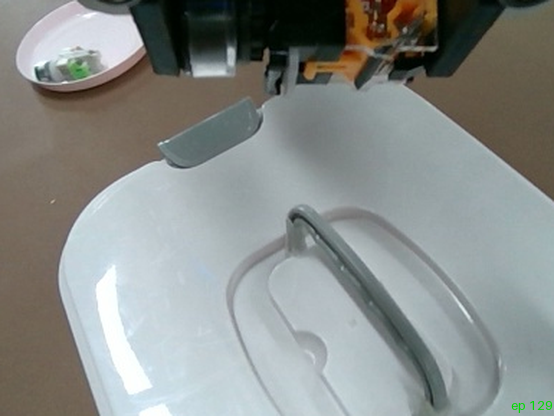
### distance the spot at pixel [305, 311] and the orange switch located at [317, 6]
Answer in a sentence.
Measured point to point, the spot at pixel [305, 311] and the orange switch located at [317, 6] are 16.2 centimeters apart.

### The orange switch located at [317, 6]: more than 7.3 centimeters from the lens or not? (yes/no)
Yes.

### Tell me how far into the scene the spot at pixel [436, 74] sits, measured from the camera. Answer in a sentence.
Relative to the camera, the spot at pixel [436, 74] sits at a depth of 15.6 centimeters.

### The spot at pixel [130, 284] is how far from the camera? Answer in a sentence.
The distance from the camera to the spot at pixel [130, 284] comes out to 28.9 centimeters.

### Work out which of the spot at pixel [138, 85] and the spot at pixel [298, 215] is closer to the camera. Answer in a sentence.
For the spot at pixel [138, 85] versus the spot at pixel [298, 215], closer to the camera is the spot at pixel [298, 215].

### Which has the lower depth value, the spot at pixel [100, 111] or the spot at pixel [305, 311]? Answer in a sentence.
Between the spot at pixel [100, 111] and the spot at pixel [305, 311], the lens is nearest to the spot at pixel [305, 311].

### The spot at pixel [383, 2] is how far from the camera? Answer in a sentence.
The distance from the camera to the spot at pixel [383, 2] comes out to 13.2 centimeters.

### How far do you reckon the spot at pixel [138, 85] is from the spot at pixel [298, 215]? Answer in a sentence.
The distance separating the spot at pixel [138, 85] and the spot at pixel [298, 215] is roughly 44.7 centimeters.

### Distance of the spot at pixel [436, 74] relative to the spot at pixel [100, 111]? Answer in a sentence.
The vector from the spot at pixel [100, 111] to the spot at pixel [436, 74] has a length of 54.0 centimeters.

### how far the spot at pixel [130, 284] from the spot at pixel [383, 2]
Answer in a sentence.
The estimated distance from the spot at pixel [383, 2] to the spot at pixel [130, 284] is 20.6 centimeters.

